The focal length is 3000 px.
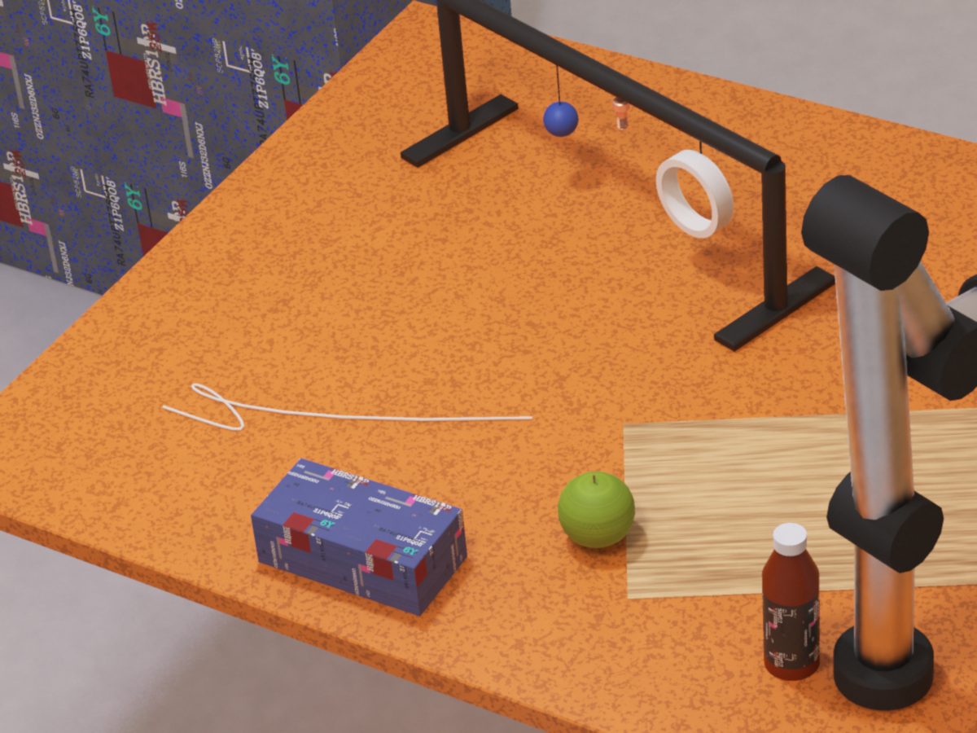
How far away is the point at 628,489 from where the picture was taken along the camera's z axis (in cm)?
293.0

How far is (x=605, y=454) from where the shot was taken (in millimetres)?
3059

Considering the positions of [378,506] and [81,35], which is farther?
[81,35]

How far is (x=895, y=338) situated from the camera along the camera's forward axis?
2490mm

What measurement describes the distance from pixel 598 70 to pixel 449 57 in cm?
26.2

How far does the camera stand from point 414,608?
2891mm

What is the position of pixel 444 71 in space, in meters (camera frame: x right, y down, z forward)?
(-0.051, -0.340, 3.461)

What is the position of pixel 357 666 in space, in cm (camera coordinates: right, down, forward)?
(-17.7, 40.4, 404.9)

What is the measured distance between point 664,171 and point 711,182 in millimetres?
66

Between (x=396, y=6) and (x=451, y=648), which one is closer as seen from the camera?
(x=451, y=648)

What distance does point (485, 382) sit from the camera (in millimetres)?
3164

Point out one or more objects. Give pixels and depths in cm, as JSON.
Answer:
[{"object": "bottle", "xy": [790, 607], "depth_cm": 273.0}]

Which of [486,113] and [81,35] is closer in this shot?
[486,113]

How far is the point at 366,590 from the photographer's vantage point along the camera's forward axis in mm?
2910

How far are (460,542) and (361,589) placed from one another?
10.7cm

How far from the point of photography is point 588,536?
291.3 centimetres

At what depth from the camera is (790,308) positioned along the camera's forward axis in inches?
126.27

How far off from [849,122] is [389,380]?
0.675m
